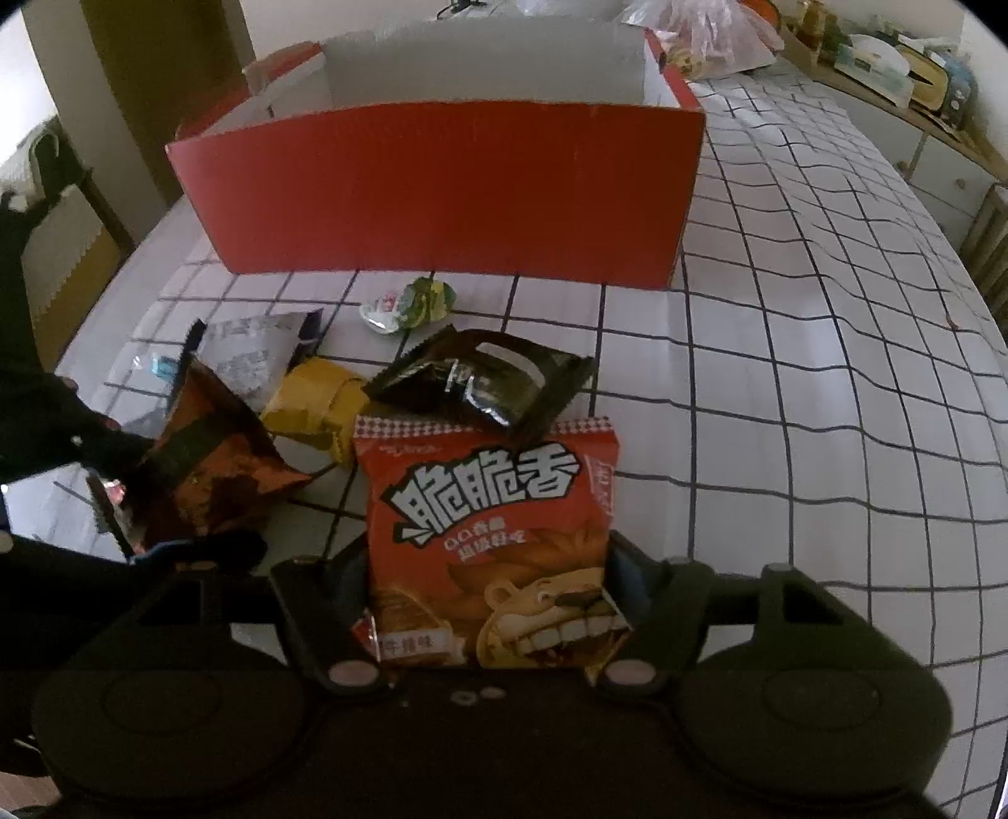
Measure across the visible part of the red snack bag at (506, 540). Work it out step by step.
Real size ≈ 6.6 cm
Edge pixels: (368, 543), (607, 538)
Size in pixels = √((607 − 368)² + (543 − 538)²) = 239 px
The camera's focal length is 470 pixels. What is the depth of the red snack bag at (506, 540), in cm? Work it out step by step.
Depth = focal length × real size ÷ size in pixels = 470 × 6.6 ÷ 239 = 13.0 cm
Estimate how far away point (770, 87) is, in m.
0.457
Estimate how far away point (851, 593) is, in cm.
14.7
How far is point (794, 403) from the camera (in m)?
0.195
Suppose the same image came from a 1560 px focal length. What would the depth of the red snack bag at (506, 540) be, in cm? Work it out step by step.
Depth = focal length × real size ÷ size in pixels = 1560 × 6.6 ÷ 239 = 43.1 cm
